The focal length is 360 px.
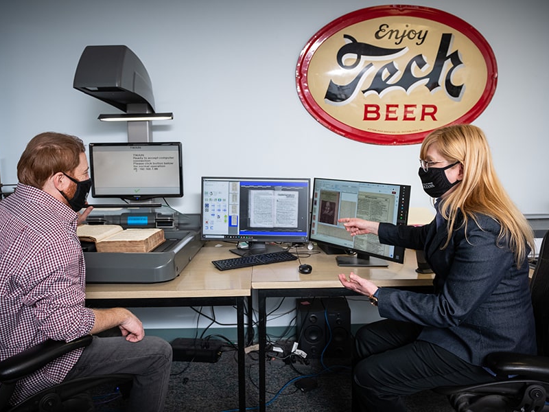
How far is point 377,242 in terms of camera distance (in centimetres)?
175

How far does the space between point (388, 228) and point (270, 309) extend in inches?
46.1

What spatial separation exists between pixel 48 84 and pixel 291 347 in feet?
7.52

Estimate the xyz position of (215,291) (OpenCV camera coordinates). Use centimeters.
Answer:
(-25, 36, 148)

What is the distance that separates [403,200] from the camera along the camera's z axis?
1.67 meters

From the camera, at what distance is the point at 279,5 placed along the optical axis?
2.21 meters

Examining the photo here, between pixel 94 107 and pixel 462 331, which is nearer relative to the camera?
pixel 462 331

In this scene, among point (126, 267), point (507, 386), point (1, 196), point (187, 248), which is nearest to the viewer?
point (507, 386)

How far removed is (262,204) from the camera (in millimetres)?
2034

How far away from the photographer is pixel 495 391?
1.17 metres

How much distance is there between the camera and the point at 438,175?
52.4 inches

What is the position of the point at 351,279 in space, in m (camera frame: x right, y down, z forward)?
(0.30, 0.28, 1.37)

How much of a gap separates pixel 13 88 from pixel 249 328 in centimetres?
209

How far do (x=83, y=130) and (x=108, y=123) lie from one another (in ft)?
0.53

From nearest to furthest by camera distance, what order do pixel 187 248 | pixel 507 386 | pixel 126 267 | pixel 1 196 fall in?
pixel 507 386
pixel 126 267
pixel 187 248
pixel 1 196

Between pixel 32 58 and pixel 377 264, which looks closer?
pixel 377 264

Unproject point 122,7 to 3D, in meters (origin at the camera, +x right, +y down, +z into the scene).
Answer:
(-0.93, -1.21, 2.16)

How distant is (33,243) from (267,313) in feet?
5.59

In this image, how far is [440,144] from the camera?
52.2 inches

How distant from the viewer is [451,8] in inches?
89.3

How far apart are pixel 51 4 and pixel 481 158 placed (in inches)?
98.4

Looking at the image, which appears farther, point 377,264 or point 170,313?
point 170,313

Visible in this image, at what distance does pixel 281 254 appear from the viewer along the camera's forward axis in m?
1.96
